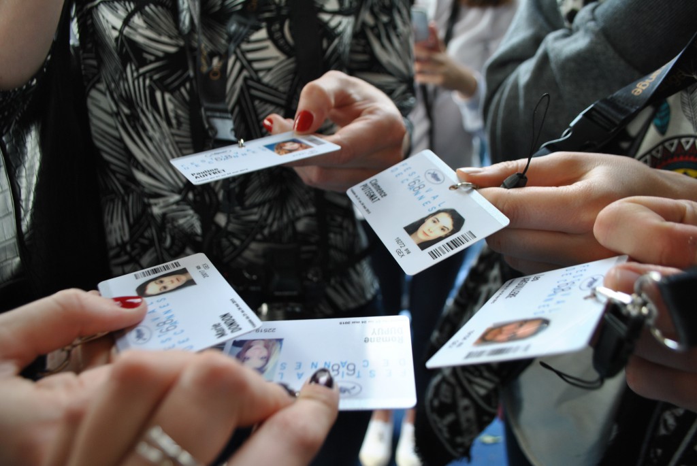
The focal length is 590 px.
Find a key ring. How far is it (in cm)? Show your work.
Pixel: (657, 306)
Endpoints: (644, 273), (673, 350)
Span in the image = √((673 - 644)² + (350 - 273)²) = 82 px
True span ≈ 2.9 cm
Distance = focal length × true span / span in the image = 590 × 2.9 / 82 = 20.9 cm
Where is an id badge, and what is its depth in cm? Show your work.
Pixel: (531, 318)
Endpoints: (426, 366), (625, 260)
Span in the image = √((625 - 426)² + (366 - 260)²) = 225 px
True span ≈ 8.9 cm
Distance = focal length × true span / span in the image = 590 × 8.9 / 225 = 23.3 cm
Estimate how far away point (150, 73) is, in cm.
33.9
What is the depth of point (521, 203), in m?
0.275
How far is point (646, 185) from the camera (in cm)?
27.2
